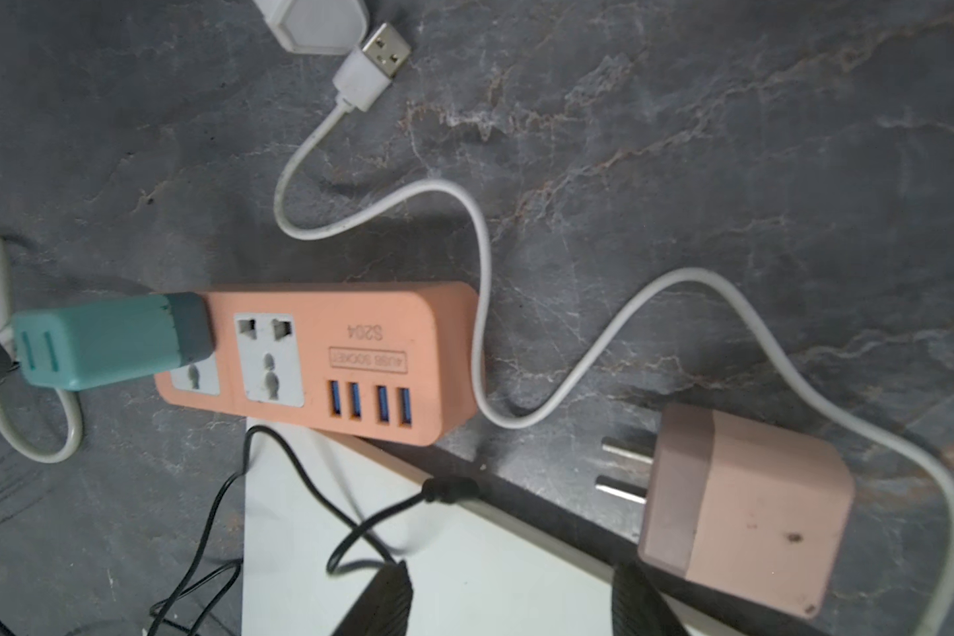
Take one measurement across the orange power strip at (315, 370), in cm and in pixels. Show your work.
Physical size ≈ 5.1 cm
Endpoints: (315, 428), (316, 285)
Size in the image = √((316 − 315)² + (428 − 285)²) = 143 px
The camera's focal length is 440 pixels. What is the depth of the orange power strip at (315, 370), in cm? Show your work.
Depth = focal length × physical size ÷ size in the image = 440 × 5.1 ÷ 143 = 15.7 cm
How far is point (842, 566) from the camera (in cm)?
13.1
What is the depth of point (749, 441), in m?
0.117
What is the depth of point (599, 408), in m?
0.153
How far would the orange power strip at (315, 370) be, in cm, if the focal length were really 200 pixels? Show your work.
Depth = focal length × physical size ÷ size in the image = 200 × 5.1 ÷ 143 = 7.1 cm
